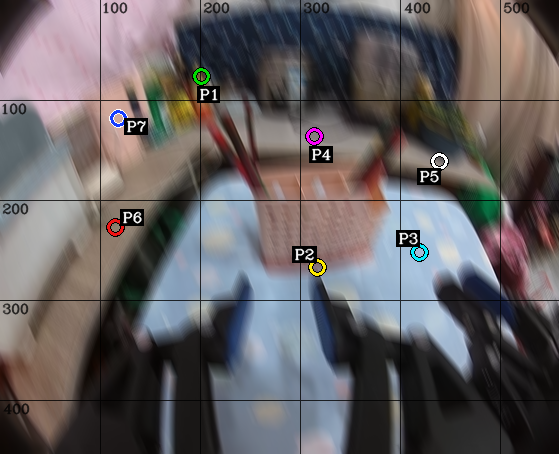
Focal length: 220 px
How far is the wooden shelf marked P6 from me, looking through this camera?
It's about 31.0 cm away.
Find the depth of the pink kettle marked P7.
Around 40.1 cm.
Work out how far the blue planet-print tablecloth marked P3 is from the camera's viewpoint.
I'd estimate 34.2 cm.
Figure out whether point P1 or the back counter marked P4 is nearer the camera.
The back counter marked P4 is closer.
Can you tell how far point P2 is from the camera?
The depth is 33.2 cm.
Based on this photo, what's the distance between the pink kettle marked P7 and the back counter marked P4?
Around 58.0 cm.
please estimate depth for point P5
Close to 56.2 cm.
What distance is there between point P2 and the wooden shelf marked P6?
Approximately 36.6 cm.
